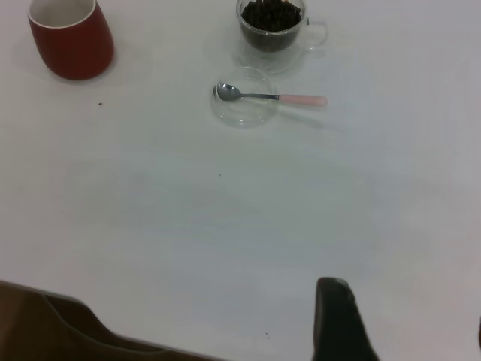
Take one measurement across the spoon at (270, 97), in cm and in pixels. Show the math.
Actual span ~ 14.1 cm
Edge pixels: (217, 91), (325, 105)
Span in the image = sqrt((325 - 217)**2 + (105 - 91)**2) = 109 px
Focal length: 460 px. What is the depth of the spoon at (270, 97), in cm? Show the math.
Distance from the camera = focal length * actual span / span in the image = 460 * 14.1 / 109 = 59.5 cm
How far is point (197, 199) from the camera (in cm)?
52.5
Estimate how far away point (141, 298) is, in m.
0.470
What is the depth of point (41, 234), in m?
0.504
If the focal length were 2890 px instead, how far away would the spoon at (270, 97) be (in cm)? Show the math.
Distance from the camera = focal length * actual span / span in the image = 2890 * 14.1 / 109 = 373.8 cm
